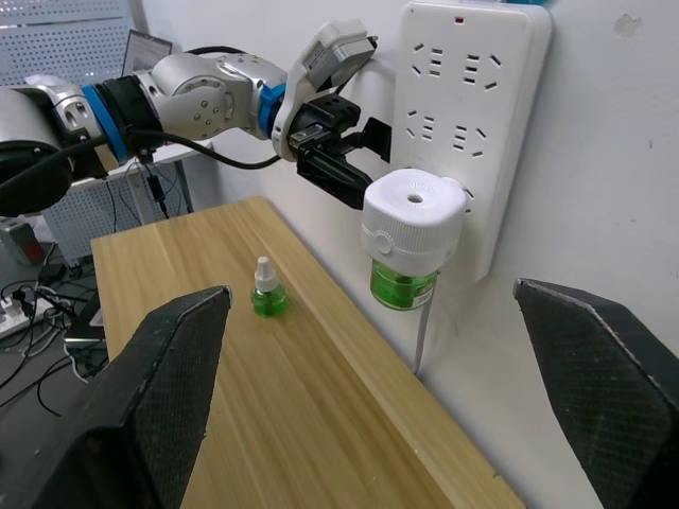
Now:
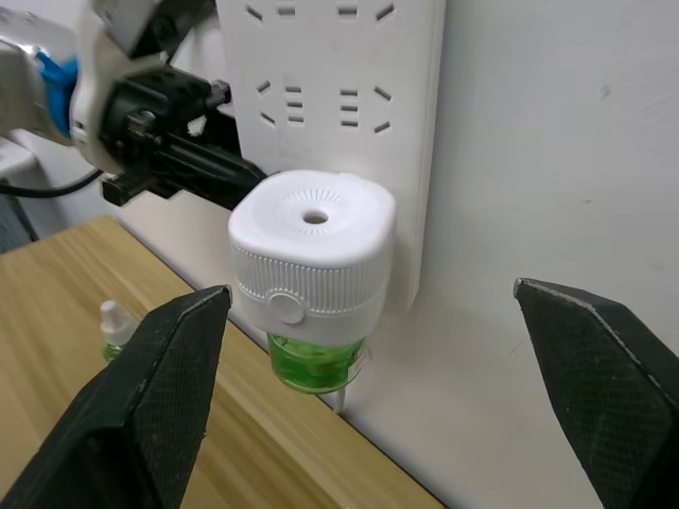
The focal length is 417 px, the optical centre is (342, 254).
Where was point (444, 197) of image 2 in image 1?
[519, 208]
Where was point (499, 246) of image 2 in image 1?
[555, 248]
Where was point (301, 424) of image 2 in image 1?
[388, 379]
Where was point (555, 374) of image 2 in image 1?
on the gripper
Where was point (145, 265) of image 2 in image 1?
[285, 238]
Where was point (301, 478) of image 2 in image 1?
[381, 417]
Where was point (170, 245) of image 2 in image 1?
[306, 225]
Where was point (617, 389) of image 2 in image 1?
on the gripper
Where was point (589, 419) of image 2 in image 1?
on the gripper
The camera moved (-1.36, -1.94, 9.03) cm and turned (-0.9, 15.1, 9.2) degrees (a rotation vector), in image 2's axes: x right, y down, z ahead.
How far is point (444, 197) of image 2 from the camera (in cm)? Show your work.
Match in image 1: (519, 208)
Lens distortion: small
Without the rotation = (519, 208) rotated by (0.9, -15.1, -9.2) degrees = (391, 187)
Shift in x = 391 - 444 = -53 px
Pixels from centre = 391 - 342 = 49 px
Depth = (focal length * move right - pixels from centre * move ahead) / shift = (417 * (-1.36) - 49 * 9.03) / (-53) = (-567.12 - 442.47) / (-53) = -1009.59 / (-53) = 19.0 cm
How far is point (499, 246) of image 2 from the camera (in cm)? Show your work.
Match in image 1: (555, 248)
Lens distortion: small
Without the rotation = (555, 248) rotated by (0.9, -15.1, -9.2) degrees = (427, 220)
Shift in x = 427 - 499 = -72 px
Pixels from centre = 427 - 342 = 85 px
Depth = (focal length * move right - pixels from centre * move ahead) / shift = (417 * (-1.36) - 85 * 9.03) / (-72) = (-567.12 - 767.55) / (-72) = -1334.67 / (-72) = 18.5 cm
